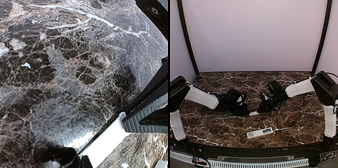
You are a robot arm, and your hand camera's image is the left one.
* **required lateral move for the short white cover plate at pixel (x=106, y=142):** Right
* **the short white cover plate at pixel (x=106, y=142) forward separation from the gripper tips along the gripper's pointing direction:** 2.0 centimetres
